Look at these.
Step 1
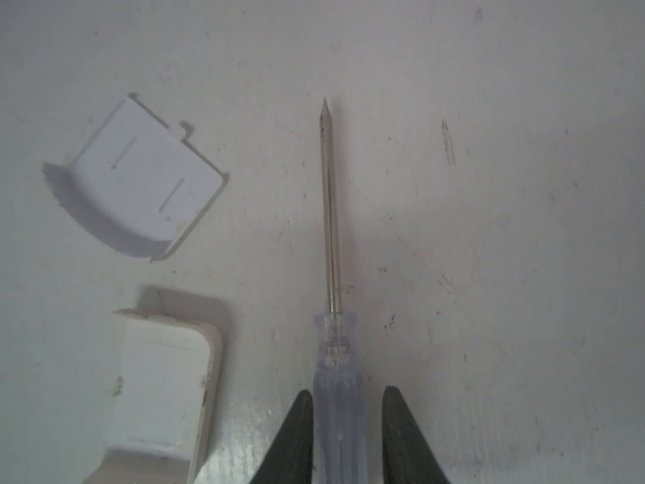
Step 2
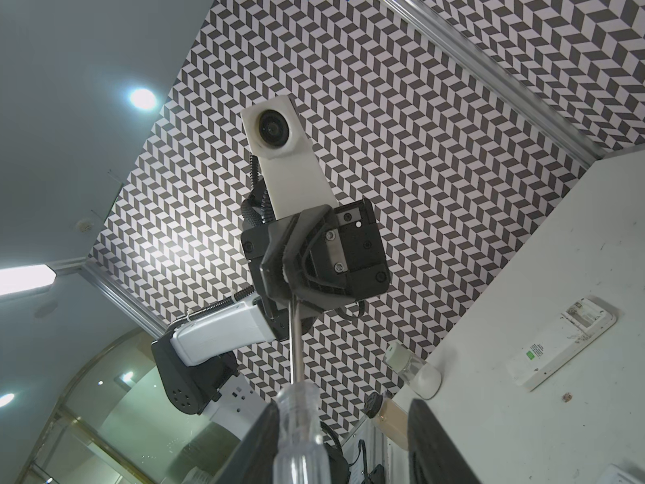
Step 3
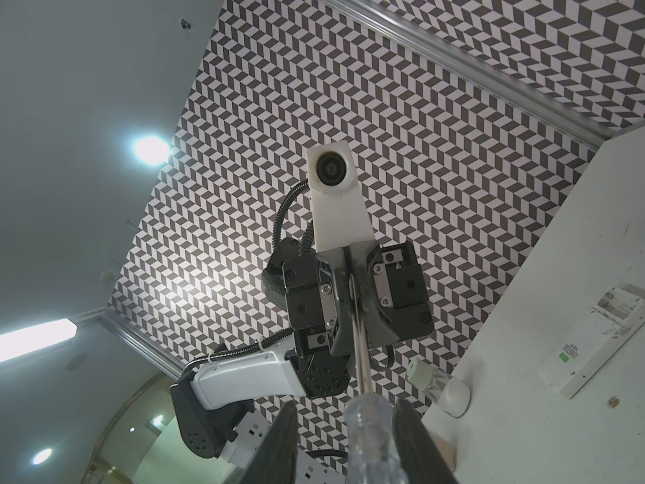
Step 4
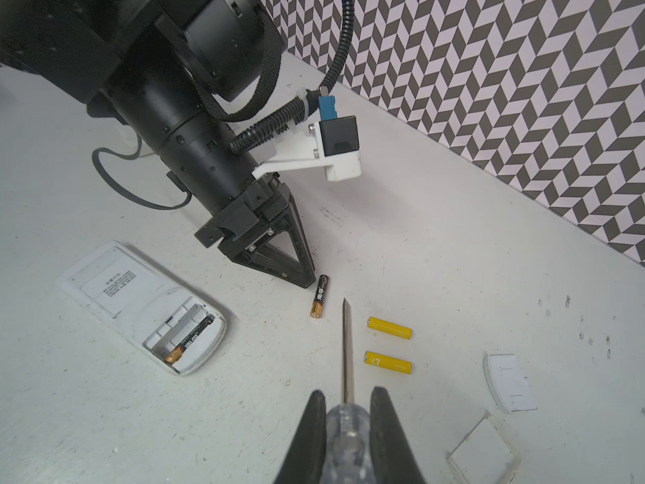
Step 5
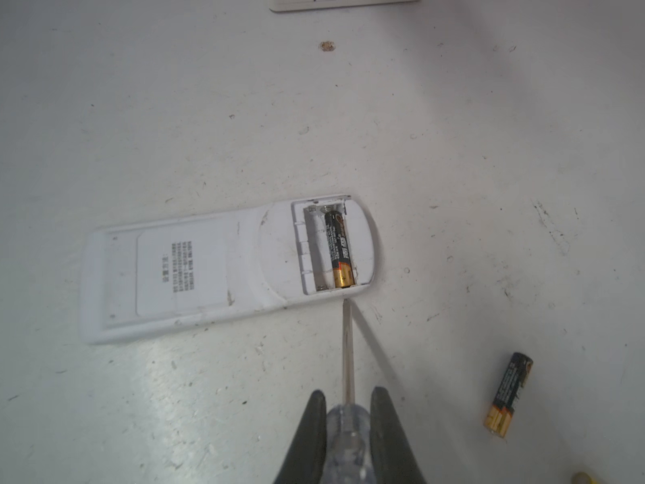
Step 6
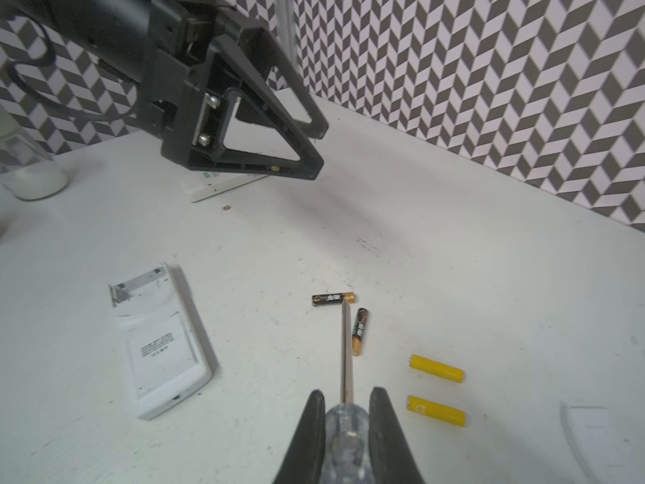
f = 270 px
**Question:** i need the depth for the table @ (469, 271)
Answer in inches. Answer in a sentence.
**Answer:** From the look of it, the table @ (469, 271) is 11.7in from the camera.

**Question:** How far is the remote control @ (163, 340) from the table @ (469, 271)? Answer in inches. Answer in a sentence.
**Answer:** A straight line from the remote control @ (163, 340) to the table @ (469, 271) would be 12.5in long.

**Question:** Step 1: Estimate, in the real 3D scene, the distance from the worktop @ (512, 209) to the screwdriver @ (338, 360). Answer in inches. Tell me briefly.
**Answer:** Straight-line distance, the worktop @ (512, 209) to the screwdriver @ (338, 360): 3.3in.

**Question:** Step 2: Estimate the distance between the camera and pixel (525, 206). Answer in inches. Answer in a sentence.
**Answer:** Along the camera's viewing axis, pixel (525, 206) is 24.0in out.

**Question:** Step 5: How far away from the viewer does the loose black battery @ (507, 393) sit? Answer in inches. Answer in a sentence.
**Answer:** In camera coordinates, the loose black battery @ (507, 393) has a depth of 5.3in.

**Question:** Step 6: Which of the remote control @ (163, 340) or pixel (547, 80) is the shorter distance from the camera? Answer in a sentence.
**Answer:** Looking at the remote control @ (163, 340) and pixel (547, 80), what sits nearer the lens is the remote control @ (163, 340).

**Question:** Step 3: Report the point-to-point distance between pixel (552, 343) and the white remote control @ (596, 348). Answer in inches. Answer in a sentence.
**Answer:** The Euclidean distance from pixel (552, 343) to the white remote control @ (596, 348) measures 2.8in.

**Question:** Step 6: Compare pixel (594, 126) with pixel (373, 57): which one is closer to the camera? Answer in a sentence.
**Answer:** Comparing how far pixel (594, 126) and pixel (373, 57) are from the camera, the nearer is pixel (594, 126).

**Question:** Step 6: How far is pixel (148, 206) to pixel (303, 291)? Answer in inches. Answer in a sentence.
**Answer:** The actual distance between pixel (148, 206) and pixel (303, 291) is close to 10.9in.

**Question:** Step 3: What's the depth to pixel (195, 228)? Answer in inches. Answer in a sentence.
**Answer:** Along the camera's viewing axis, pixel (195, 228) is 31.6in out.

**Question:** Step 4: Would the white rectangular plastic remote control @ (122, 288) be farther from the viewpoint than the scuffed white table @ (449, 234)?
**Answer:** No.

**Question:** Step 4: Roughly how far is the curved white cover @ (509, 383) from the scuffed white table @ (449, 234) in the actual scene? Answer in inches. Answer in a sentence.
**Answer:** The distance separating the curved white cover @ (509, 383) and the scuffed white table @ (449, 234) is roughly 7.2in.

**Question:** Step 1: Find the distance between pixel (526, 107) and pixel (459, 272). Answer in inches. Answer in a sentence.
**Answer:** The real-world distance between pixel (526, 107) and pixel (459, 272) is approximately 2.6in.

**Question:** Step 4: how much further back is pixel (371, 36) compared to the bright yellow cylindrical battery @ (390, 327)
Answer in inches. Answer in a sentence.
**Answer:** Taking the bright yellow cylindrical battery @ (390, 327) as the reference, pixel (371, 36) is farther away by 9.9in.

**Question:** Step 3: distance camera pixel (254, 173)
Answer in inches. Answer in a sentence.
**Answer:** The estimated depth of pixel (254, 173) from the camera is 29.1in.

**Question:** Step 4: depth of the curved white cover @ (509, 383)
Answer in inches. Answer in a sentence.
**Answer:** The image puts the curved white cover @ (509, 383) at a depth of 9.5in.

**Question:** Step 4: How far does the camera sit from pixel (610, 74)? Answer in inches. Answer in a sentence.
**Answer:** The camera depth at pixel (610, 74) is 12.9in.

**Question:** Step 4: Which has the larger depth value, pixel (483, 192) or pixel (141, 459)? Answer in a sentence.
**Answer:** Of pixel (483, 192) and pixel (141, 459), the one farther from the camera is pixel (483, 192).

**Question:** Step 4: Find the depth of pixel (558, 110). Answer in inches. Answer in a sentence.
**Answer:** Seen from the camera, pixel (558, 110) lies at a depth of 14.9in.

